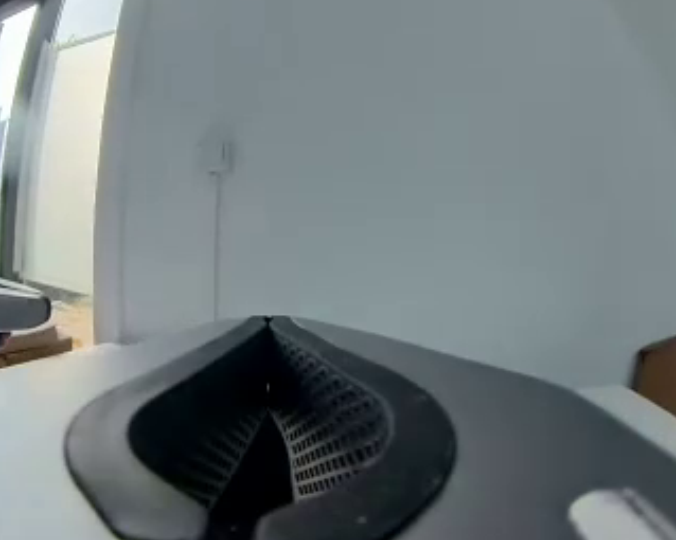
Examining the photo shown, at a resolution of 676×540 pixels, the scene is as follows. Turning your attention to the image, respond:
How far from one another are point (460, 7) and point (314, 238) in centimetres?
70.6

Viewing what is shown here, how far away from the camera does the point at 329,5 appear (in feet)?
2.074

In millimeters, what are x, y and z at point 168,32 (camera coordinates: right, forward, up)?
(-487, 655, 674)

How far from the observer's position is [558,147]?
0.686 metres

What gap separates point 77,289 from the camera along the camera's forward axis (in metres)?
1.168

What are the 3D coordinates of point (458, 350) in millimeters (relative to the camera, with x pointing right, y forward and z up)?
(276, 764, -191)

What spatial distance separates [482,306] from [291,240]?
462 mm

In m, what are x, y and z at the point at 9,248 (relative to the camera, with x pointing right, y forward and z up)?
(-1.676, 1.154, -0.040)

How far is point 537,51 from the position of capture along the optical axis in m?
0.643

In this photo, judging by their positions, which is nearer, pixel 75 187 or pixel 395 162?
pixel 395 162

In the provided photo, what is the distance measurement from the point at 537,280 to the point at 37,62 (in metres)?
2.375

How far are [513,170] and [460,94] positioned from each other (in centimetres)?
21.8

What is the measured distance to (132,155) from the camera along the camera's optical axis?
726 mm

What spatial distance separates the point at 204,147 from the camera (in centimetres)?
71.0

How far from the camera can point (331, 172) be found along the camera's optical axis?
710 millimetres

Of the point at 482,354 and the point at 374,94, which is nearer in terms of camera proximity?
the point at 374,94

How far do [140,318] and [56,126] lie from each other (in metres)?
1.194

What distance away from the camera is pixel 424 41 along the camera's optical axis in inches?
25.45

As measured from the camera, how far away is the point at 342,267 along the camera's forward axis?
743 millimetres

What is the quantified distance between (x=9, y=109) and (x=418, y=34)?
6.911ft

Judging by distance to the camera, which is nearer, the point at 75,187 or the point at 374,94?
the point at 374,94
